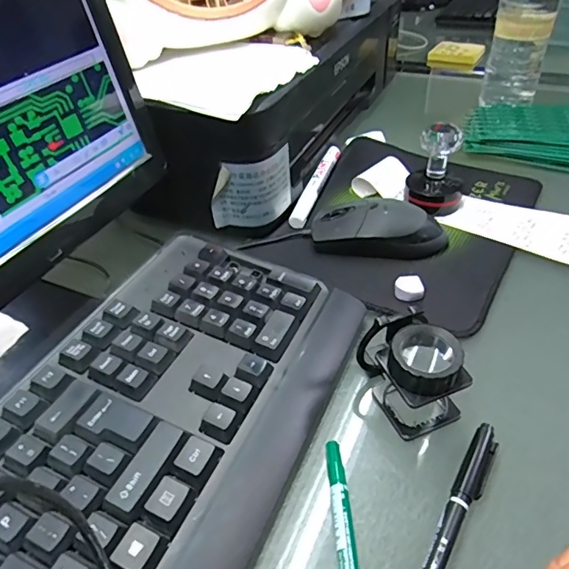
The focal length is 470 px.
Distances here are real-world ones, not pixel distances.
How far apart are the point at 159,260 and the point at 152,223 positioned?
10.9cm

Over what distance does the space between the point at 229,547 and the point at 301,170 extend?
35.0cm

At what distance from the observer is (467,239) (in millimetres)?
420

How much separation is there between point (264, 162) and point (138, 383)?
0.685ft

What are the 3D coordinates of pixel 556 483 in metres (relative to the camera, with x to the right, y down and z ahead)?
(0.144, 0.105, 0.251)

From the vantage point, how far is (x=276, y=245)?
16.59 inches

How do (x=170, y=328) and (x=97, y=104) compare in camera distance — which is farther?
(x=97, y=104)

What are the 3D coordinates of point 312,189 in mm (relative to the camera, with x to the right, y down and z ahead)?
(28, -94, 469)

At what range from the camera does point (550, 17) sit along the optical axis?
1.710ft

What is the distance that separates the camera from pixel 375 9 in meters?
0.56

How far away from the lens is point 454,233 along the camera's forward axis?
0.43m

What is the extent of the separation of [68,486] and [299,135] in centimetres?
48.8

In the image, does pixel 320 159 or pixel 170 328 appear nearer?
pixel 170 328

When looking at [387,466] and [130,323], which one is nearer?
[387,466]

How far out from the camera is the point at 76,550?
0.21 metres

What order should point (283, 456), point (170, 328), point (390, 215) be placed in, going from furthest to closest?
point (390, 215) → point (170, 328) → point (283, 456)

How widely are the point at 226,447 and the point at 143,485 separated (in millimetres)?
45

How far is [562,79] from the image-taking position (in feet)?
2.36

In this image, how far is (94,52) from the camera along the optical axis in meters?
0.32

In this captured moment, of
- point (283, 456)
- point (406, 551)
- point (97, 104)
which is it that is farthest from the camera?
point (97, 104)

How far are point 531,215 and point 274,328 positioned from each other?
10.54 inches

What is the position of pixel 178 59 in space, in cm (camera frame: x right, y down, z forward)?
(-9.5, -20.2, 42.4)

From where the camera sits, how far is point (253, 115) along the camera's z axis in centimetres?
36.4
